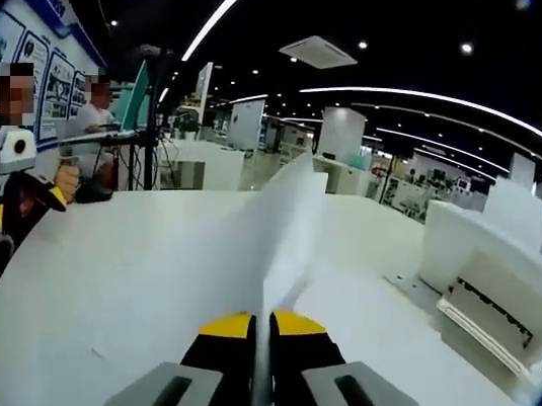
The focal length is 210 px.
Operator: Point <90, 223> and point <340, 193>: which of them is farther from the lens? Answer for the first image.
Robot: point <340, 193>
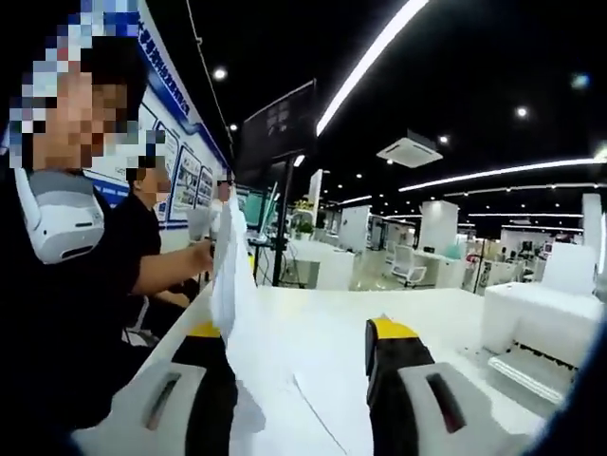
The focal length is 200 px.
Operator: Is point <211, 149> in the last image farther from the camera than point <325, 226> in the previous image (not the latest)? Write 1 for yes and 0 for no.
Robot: 1
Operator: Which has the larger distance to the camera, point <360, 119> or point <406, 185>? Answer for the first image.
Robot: point <360, 119>
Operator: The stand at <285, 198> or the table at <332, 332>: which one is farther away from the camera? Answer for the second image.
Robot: the stand
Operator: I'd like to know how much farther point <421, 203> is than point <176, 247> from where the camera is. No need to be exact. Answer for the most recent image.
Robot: 2.5 metres
